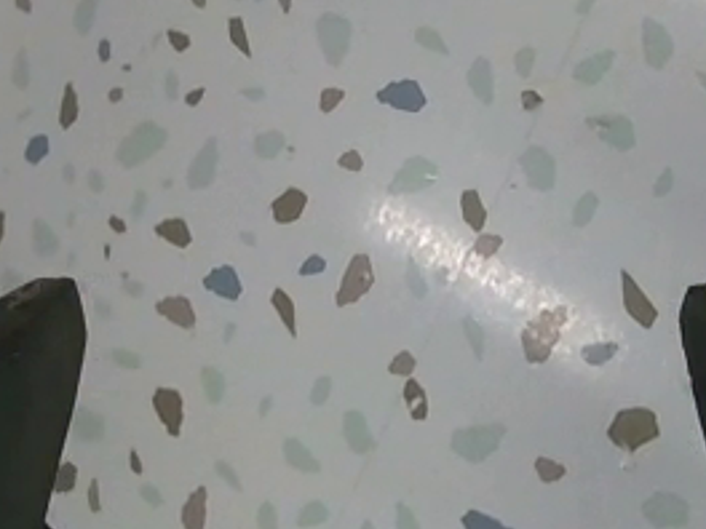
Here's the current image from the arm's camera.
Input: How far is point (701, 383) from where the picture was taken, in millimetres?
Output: About 143 mm from the camera.
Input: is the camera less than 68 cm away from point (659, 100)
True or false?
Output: true
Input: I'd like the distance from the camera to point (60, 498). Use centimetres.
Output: Point (60, 498) sits about 45.5 cm away.
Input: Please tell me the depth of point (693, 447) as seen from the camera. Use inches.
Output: It's about 12.1 in away.
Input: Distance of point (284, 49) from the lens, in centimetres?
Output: Point (284, 49) sits about 38.7 cm away.
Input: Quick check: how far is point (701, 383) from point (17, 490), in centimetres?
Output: Looks like 8.9 cm.
